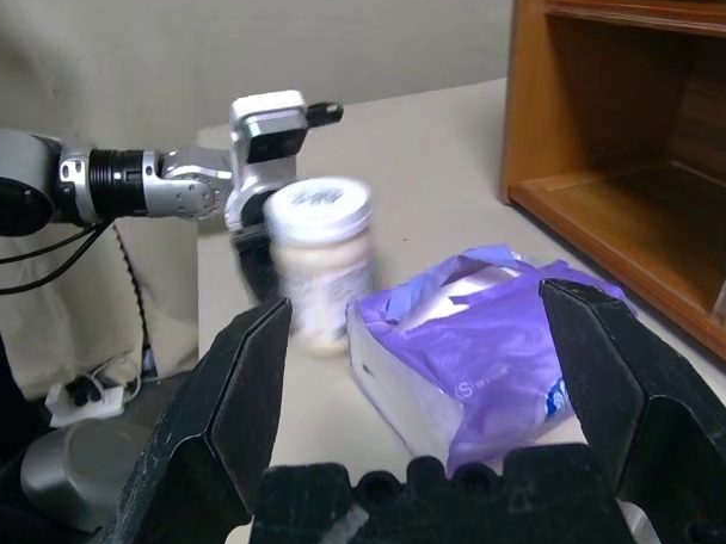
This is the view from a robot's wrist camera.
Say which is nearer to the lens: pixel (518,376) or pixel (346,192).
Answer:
Pixel (518,376)
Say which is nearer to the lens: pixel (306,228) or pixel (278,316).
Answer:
Pixel (278,316)
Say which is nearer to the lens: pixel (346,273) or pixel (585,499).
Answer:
Pixel (585,499)
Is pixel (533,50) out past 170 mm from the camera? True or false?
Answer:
True
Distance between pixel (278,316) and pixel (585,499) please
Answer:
68 mm
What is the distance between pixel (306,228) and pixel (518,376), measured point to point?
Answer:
119 mm
